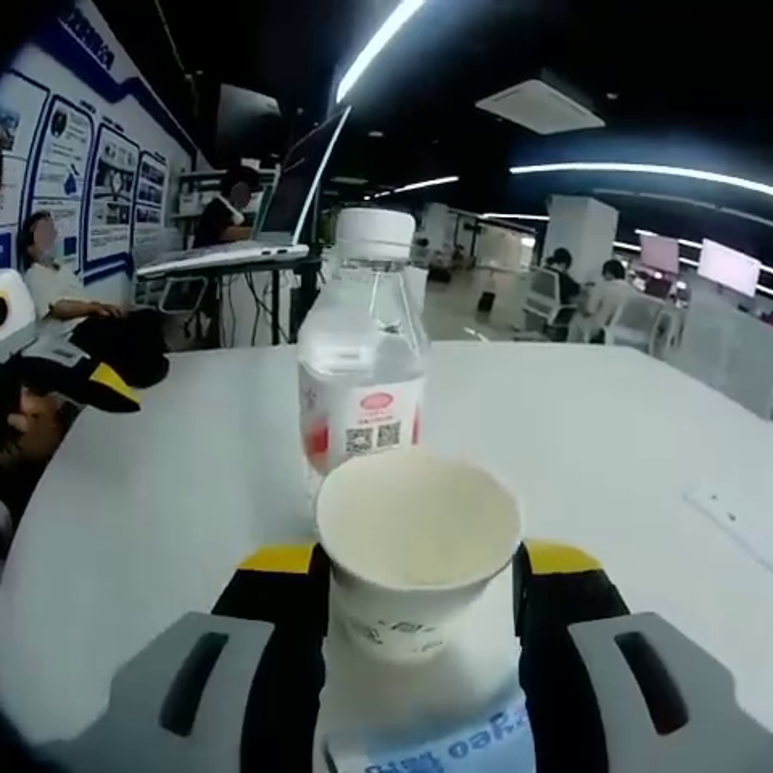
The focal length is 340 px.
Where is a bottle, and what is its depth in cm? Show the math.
Location: (363, 345)
Opposite edges: (298, 351), (425, 351)
Apparent span = 425 - 298 = 127 px
True span: about 5.3 cm
Depth = focal length * true span / apparent span = 340 * 5.3 / 127 = 14.2 cm
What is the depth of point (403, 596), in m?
0.085
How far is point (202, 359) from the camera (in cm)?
42.3
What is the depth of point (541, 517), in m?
0.234
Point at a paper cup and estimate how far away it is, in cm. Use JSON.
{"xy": [421, 527], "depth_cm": 11.4}
